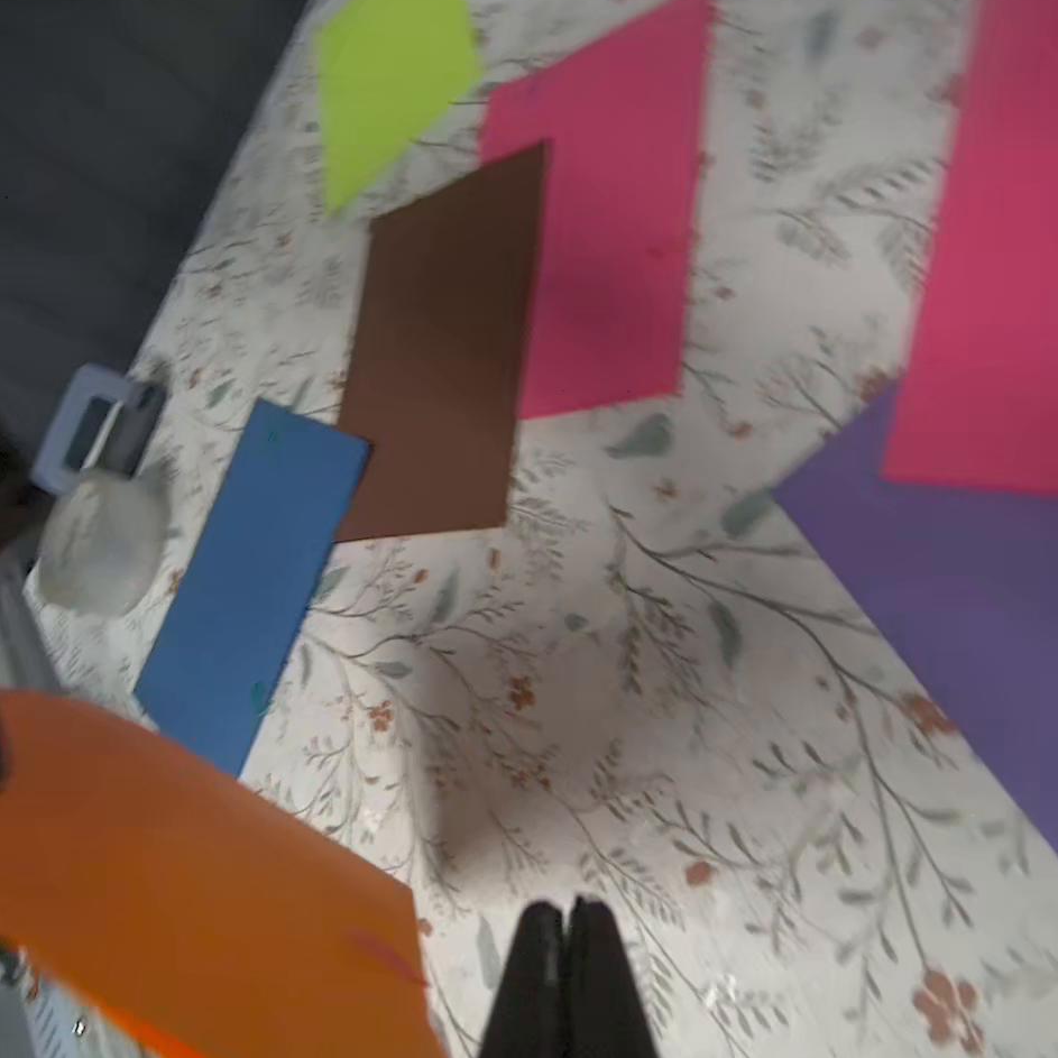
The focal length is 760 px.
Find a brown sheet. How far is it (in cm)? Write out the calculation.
Pixel: (448, 281)
Edges: (413, 533), (455, 180)
Apparent size = sqrt((455 - 413)^2 + (533 - 180)^2) = 355 px
Physical size ≈ 20.7 cm
Depth = focal length * physical size / apparent size = 760 * 20.7 / 355 = 44.3 cm
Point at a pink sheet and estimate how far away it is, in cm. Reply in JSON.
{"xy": [613, 102], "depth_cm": 39.3}
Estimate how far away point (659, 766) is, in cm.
27.8
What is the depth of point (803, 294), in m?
0.296
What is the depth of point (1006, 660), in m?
0.222
